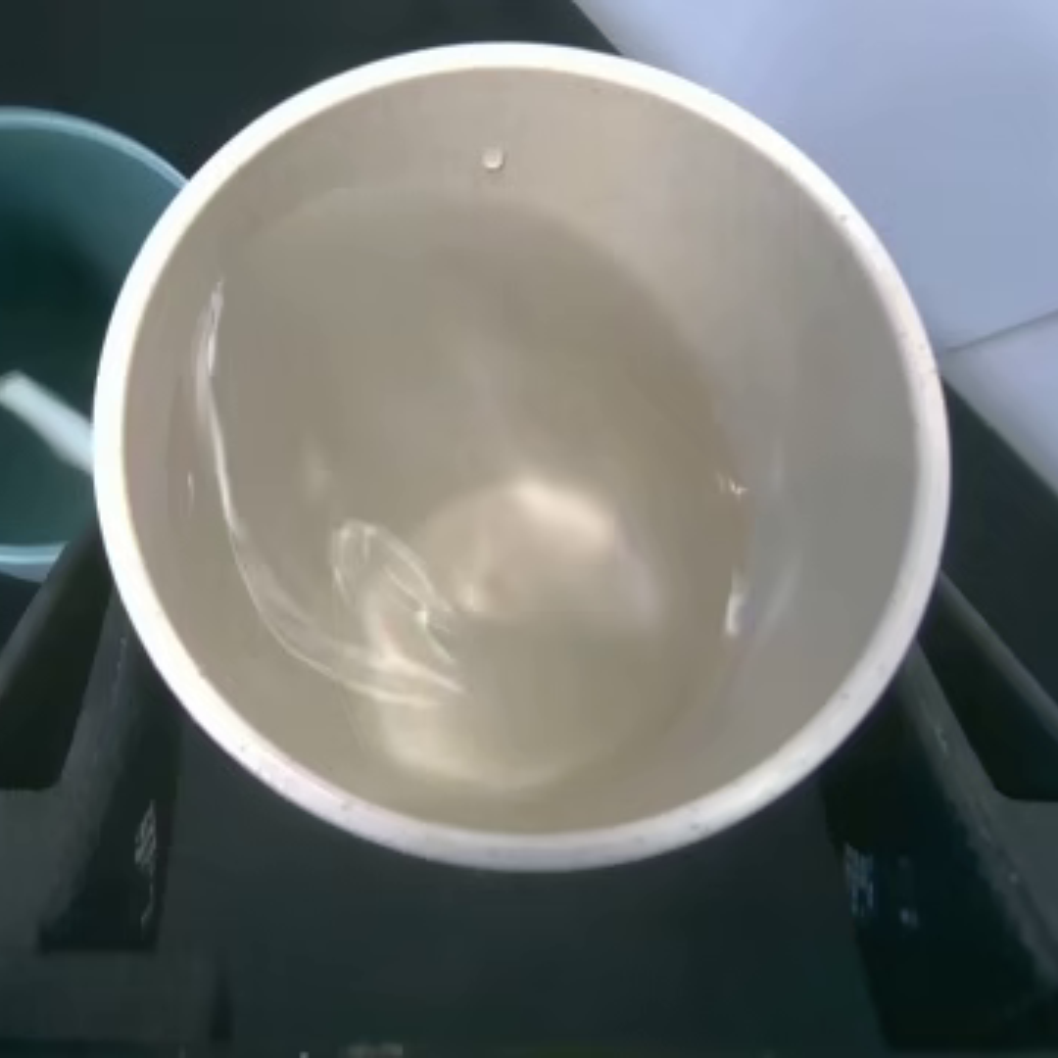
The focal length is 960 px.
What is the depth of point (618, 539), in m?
0.117
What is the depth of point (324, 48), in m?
0.279
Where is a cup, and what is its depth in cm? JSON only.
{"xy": [521, 436], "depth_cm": 12.0}
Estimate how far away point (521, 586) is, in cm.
11.9
